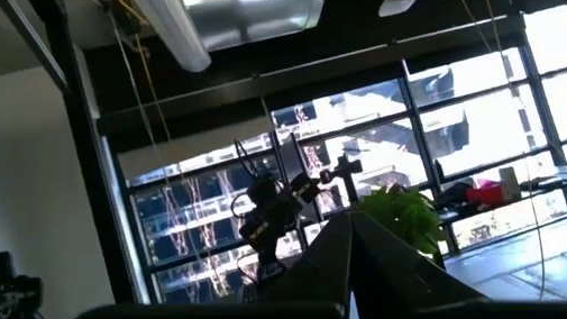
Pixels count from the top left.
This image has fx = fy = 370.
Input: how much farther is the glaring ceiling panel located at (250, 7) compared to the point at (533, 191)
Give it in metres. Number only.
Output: 0.36
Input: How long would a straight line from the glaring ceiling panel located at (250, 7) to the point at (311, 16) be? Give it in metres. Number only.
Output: 0.66
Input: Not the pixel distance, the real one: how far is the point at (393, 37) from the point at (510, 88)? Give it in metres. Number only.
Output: 1.43
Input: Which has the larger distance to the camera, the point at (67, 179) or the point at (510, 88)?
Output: point at (510, 88)
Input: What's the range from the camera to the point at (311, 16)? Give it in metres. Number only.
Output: 3.18
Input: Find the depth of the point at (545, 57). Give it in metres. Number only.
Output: 3.68
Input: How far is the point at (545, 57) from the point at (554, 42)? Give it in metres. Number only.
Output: 0.20
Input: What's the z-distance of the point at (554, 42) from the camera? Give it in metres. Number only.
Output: 3.69
